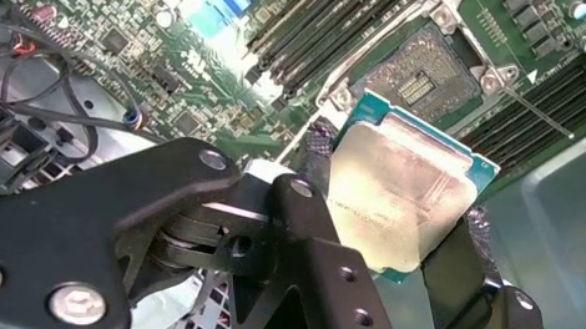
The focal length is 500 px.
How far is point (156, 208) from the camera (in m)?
0.08
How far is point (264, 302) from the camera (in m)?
0.10
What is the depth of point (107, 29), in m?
0.27
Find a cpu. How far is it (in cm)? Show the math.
Position in the image: (403, 181)
Edges: (332, 155), (451, 227)
Span in the image = sqrt((451 - 332)^2 + (227 - 155)^2) = 139 px
Real span: about 4.2 cm
Distance from the camera = focal length * real span / span in the image = 500 * 4.2 / 139 = 15.1 cm
